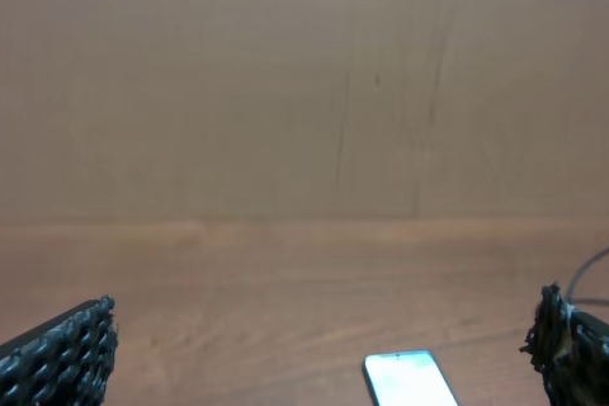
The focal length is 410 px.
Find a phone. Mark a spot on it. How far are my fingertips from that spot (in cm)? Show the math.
Where the fingertips would meet: pixel (307, 324), depth ≈ 9.5 cm
Phone: pixel (407, 382), depth ≈ 39.8 cm
Ahead = object depth - fingertip depth = 39.8 - 9.5 = 30.3 cm
Right of the fingertips ≈ 9.4 cm
Down from the fingertips ≈ 16.4 cm
Distance = √(ahead² + right² + down²) = √(30.3² + 9.4² + 16.4²) = 35.7 cm
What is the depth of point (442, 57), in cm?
63.1
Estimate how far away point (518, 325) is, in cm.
49.1
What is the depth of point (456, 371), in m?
0.424
